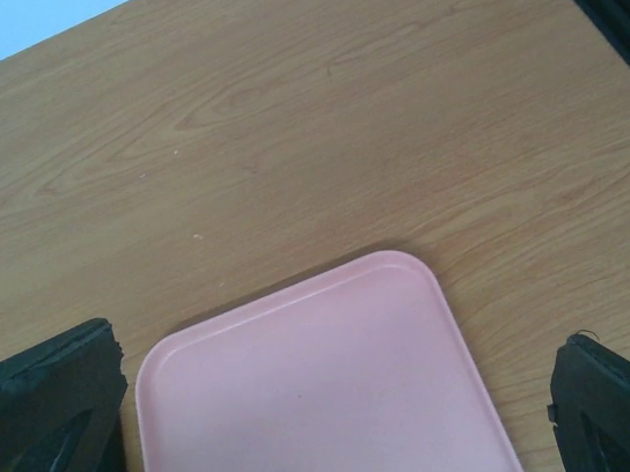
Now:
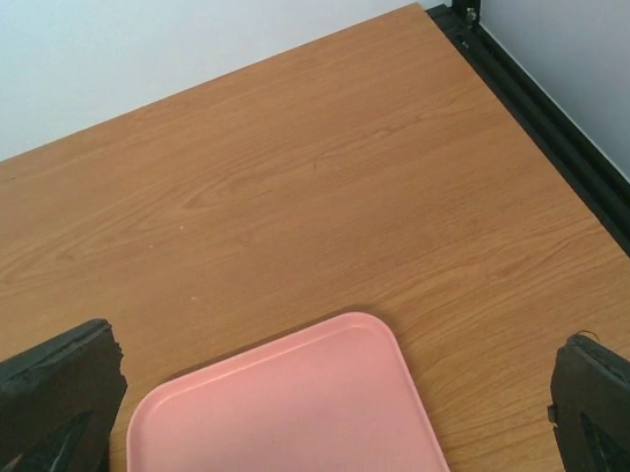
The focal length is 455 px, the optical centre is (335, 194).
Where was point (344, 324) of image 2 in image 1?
[374, 263]
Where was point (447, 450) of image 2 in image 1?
[499, 406]
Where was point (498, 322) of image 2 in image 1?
[558, 258]
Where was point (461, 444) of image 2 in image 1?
[515, 399]
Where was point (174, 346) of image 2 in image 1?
[179, 290]
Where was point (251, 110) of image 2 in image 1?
[248, 5]
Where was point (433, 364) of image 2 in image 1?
[481, 309]
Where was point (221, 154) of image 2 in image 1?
[216, 62]
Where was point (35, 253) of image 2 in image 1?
[12, 187]
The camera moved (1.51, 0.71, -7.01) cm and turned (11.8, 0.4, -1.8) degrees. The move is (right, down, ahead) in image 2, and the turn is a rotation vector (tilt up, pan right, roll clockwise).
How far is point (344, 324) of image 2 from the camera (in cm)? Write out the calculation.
In image 1: (374, 263)
Lens distortion: small
With the camera's turn undone = (374, 263) rotated by (-11.8, -0.4, 1.8) degrees = (369, 365)
Shift in y = 365 − 324 = 41 px
Pixels from centre = 365 − 194 = 171 px
Depth = (focal length × move down − pixels from centre × move ahead) / shift = (455 × 0.71 − 171 × (-7.01)) / 41 = (323.05 − (-1198.71)) / 41 = 1521.76 / 41 = 37.1 cm
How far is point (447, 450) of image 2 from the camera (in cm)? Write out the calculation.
In image 1: (499, 406)
Lens distortion: small
With the camera's turn undone = (499, 406) rotated by (-11.8, -0.4, 1.8) degrees = (508, 539)
Shift in y = 539 − 450 = 89 px
Pixels from centre = 539 − 194 = 345 px
Depth = (focal length × move down − pixels from centre × move ahead) / shift = (455 × 0.71 − 345 × (-7.01)) / 89 = (323.05 − (-2418.45)) / 89 = 2741.5 / 89 = 30.8 cm
